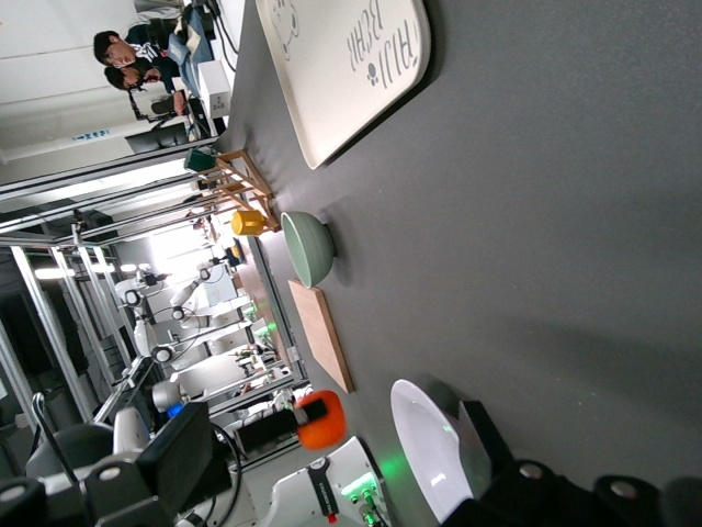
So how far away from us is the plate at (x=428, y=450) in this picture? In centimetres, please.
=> 54.6 centimetres.
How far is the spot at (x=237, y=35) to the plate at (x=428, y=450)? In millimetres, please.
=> 848 millimetres.
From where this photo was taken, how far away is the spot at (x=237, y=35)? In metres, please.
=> 0.865 metres.
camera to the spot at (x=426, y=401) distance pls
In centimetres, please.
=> 44.0 centimetres.
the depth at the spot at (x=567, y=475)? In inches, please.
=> 12.4 inches.
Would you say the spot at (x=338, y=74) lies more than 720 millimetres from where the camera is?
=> No.
